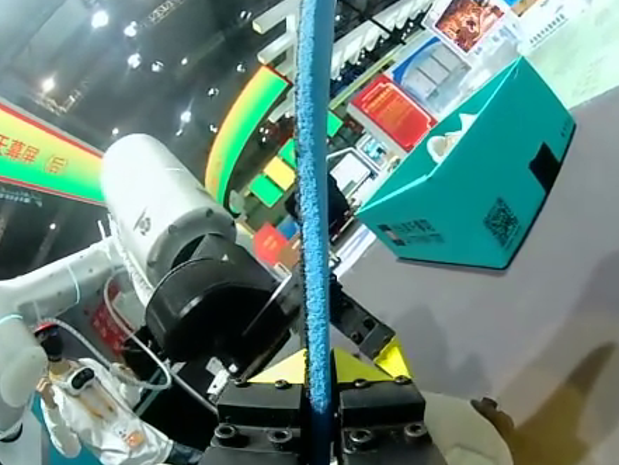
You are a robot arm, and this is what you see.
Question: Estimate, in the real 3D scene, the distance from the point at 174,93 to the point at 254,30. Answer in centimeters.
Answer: Straight line: 253.5 cm.

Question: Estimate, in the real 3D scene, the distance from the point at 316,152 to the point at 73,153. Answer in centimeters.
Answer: Straight line: 671.6 cm.

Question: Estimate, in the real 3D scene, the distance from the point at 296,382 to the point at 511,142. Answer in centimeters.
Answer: Straight line: 35.7 cm.

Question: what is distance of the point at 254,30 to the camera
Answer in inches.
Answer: About 242.7 in.

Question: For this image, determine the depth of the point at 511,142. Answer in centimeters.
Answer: It's 28.8 cm away.

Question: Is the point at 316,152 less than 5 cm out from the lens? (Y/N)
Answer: N

